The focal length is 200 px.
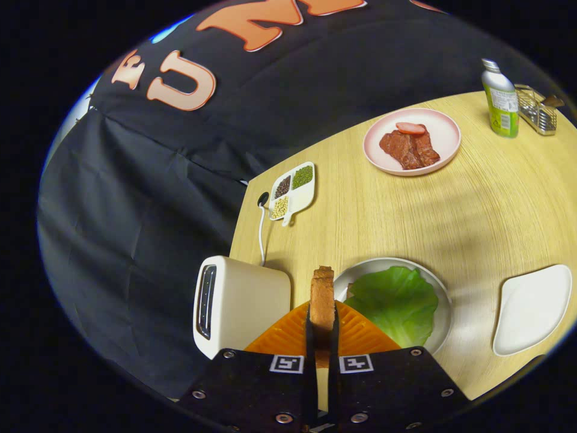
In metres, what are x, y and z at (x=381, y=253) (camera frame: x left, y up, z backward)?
(-0.145, -0.067, -0.280)

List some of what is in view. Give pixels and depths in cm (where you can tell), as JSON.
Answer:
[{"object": "small wire basket", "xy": [537, 111]}, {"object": "white tray", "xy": [534, 308]}, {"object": "bottle", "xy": [500, 99]}, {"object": "round plate", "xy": [445, 300], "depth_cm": 16.3}, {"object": "pink plate", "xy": [445, 144], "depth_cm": 25.6}, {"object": "cream toaster", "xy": [240, 304], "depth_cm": 28.2}]

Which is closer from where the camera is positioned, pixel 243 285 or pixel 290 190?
pixel 243 285

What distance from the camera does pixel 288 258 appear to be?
437 mm

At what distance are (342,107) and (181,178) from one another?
0.86m

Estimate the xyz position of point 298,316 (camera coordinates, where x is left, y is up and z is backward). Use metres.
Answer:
(-0.004, -0.075, -0.115)

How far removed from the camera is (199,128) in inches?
31.30

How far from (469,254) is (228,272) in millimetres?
353

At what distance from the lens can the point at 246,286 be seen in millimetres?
302

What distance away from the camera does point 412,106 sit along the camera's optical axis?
0.38m

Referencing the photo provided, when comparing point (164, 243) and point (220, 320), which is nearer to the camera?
point (220, 320)

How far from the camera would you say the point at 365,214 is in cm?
33.8

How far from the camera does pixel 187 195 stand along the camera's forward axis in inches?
38.08

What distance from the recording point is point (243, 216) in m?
0.73

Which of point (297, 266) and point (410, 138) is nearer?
point (410, 138)

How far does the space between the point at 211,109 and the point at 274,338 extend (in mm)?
866

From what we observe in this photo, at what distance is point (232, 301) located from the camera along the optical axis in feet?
0.90

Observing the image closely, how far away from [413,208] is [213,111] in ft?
2.67
